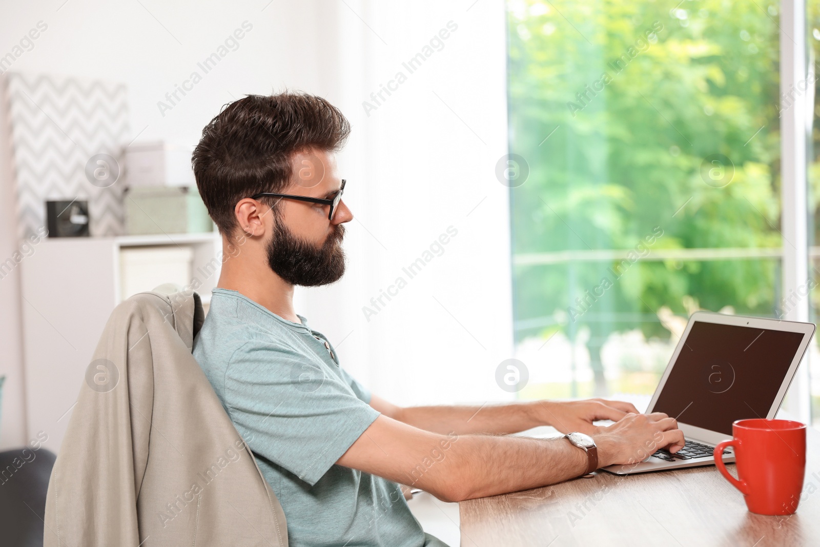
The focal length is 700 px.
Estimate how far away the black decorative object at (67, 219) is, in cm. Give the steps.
Opposite edges: (46, 218), (89, 218)
True size ≈ 13.9 cm
Apparent size = 89 - 46 = 43 px
Distance from the camera = focal length · true size / apparent size = 700 · 13.9 / 43 = 226.3 cm
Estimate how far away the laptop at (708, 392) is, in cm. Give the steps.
Opposite edges: (603, 468), (814, 326)
True size ≈ 44.4 cm
Apparent size = √((814 - 603)² + (468 - 326)²) = 254 px
Distance from the camera = focal length · true size / apparent size = 700 · 44.4 / 254 = 122.4 cm
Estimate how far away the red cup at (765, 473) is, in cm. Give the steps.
Opposite edges: (761, 418), (761, 514)
True size ≈ 12.4 cm
Apparent size = 514 - 418 = 96 px
Distance from the camera = focal length · true size / apparent size = 700 · 12.4 / 96 = 90.4 cm
